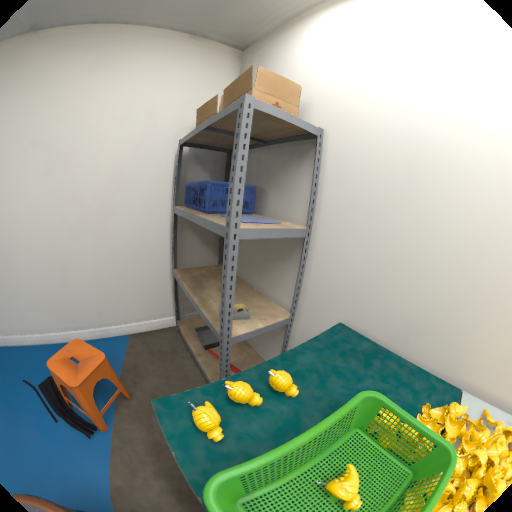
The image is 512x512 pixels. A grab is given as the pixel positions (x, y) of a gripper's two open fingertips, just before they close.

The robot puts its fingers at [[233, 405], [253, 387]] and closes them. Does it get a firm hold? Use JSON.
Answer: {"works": true}

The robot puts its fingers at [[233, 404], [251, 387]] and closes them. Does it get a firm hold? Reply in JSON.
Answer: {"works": true}

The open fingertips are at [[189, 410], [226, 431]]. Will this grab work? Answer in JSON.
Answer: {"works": true}

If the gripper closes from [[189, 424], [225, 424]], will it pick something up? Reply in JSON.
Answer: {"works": true}

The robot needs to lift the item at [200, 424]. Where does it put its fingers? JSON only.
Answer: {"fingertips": [[190, 426], [225, 422]]}

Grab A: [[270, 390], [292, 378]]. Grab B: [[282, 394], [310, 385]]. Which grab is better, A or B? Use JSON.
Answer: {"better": "A", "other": "slips"}

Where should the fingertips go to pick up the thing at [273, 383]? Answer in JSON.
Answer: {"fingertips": [[272, 391], [292, 379]]}

